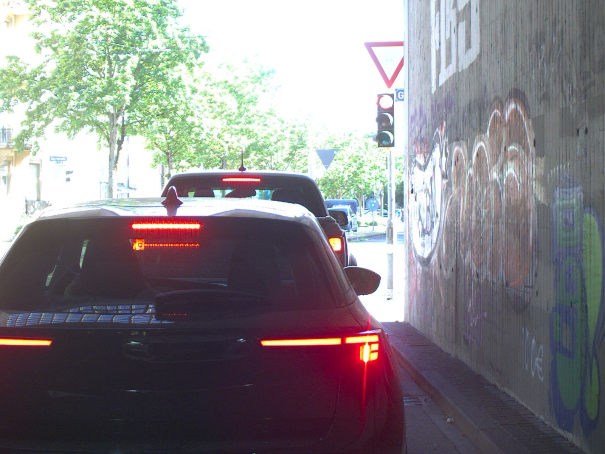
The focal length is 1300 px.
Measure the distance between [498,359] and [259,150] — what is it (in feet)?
226

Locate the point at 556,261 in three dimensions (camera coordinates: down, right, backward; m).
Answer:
(0.22, 1.63, -8.31)

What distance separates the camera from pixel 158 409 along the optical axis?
4.23 metres

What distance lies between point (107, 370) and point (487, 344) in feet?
22.8

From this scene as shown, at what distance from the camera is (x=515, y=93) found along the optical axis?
965 cm

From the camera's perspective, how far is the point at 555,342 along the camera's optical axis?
27.4 ft

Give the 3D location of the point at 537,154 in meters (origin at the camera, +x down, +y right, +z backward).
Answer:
(-0.49, 1.62, -8.93)

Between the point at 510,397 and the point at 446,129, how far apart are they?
4.26 metres

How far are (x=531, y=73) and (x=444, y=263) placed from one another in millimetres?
4644

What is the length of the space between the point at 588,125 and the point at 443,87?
616cm

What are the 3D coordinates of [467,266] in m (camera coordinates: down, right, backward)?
(0.36, 1.52, -11.91)

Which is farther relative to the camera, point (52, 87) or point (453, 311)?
point (52, 87)

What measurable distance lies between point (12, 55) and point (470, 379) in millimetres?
54617

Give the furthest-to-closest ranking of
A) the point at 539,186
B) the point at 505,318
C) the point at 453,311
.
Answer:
the point at 453,311 > the point at 505,318 > the point at 539,186

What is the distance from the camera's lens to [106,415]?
4.31 meters

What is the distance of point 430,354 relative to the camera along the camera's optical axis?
12.6 meters

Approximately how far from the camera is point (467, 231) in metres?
11.9

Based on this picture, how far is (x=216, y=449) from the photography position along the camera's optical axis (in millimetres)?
4302

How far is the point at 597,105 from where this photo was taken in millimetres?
7213

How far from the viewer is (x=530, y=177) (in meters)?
9.10

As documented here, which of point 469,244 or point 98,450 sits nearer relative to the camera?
point 98,450

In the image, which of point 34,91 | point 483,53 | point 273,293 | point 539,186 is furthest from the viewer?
point 34,91

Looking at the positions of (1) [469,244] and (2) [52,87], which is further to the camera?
(2) [52,87]
